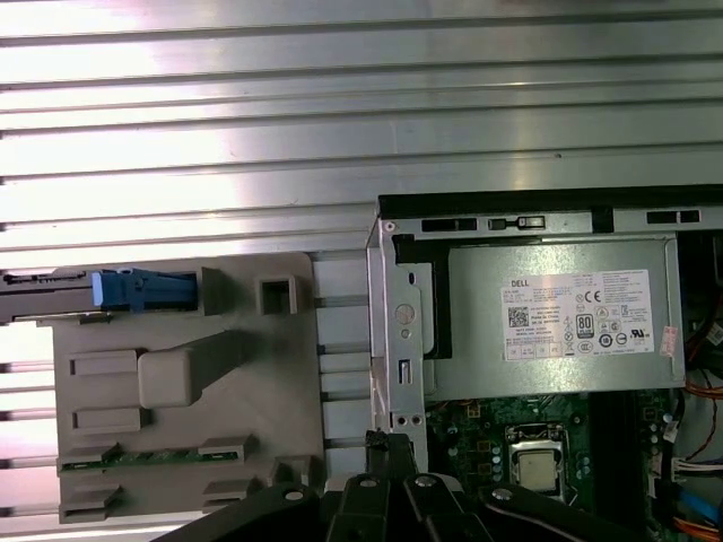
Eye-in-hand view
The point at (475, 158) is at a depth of 15.3 inches.
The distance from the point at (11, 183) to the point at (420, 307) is 15.0 inches.
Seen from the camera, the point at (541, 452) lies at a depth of 14.0 inches.
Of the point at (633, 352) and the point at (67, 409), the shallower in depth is the point at (633, 352).
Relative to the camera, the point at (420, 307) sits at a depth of 8.2 inches.
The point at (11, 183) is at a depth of 14.9 inches.
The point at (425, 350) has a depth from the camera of 8.3 inches.
